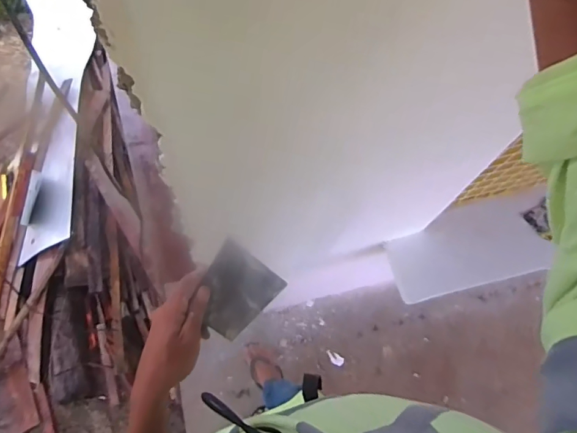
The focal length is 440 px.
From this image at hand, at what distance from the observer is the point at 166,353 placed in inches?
17.79

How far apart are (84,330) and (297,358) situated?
3.889 ft

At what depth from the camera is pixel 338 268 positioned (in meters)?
2.088

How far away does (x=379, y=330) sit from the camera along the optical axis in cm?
203.3

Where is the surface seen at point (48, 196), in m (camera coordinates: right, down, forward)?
(-1.328, -0.110, 2.314)

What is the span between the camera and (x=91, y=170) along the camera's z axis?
2.546 meters

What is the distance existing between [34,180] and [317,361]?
1793 mm

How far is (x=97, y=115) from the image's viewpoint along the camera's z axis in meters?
2.543

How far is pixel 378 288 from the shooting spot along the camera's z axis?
2109mm

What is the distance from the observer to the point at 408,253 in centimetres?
144.9

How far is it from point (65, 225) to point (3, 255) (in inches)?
20.02

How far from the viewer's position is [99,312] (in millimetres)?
2288

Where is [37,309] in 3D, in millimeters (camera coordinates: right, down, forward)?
(-1351, 499, 2246)

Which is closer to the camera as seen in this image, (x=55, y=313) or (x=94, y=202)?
(x=55, y=313)

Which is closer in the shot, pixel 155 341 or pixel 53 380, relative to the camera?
pixel 155 341

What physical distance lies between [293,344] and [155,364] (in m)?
1.596

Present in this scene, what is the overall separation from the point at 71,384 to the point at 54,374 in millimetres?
123

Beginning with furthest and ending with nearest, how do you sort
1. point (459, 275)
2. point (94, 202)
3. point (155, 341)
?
1. point (94, 202)
2. point (459, 275)
3. point (155, 341)

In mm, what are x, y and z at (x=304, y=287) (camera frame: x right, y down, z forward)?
(71, 334, 2057)

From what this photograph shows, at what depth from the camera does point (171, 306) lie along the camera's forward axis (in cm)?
47.1

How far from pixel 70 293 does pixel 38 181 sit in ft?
2.099

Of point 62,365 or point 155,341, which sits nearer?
point 155,341

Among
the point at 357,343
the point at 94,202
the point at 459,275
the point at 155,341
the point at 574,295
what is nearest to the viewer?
the point at 574,295
